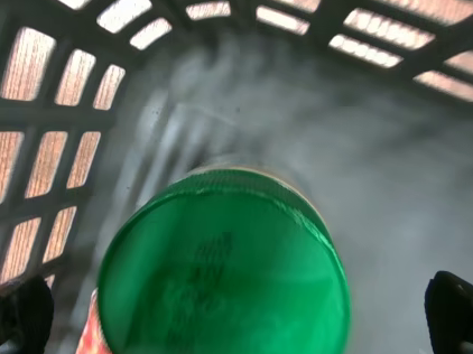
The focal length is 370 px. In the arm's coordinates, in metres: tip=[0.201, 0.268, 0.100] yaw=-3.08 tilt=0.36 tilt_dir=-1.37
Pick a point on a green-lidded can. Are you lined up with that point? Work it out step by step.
Green-lidded can: at (222, 271)
Where the gripper would land: (237, 294)
Offset right in the picture ≈ -0.004 m
Offset up in the picture ≈ 0.007 m
Picture right, in the arm's axes = (cos(yaw), sin(yaw)) = (cos(-3.08), sin(-3.08)) = (-0.998, -0.062)
Picture up, in the arm's axes = (-sin(yaw), cos(yaw)) = (0.062, -0.998)
Move = offset right × picture right + offset up × picture up = -0.004 × (-0.998, -0.062) + 0.007 × (0.062, -0.998) = (0.004, -0.007) m
New position = tip + move = (0.201, 0.268) + (0.004, -0.007) = (0.205, 0.261) m
Distance to move = √(0.004² + (-0.007)²) = 0.008 m
Lined up (within 0.02 m)? 0.008 < 0.02, so yes
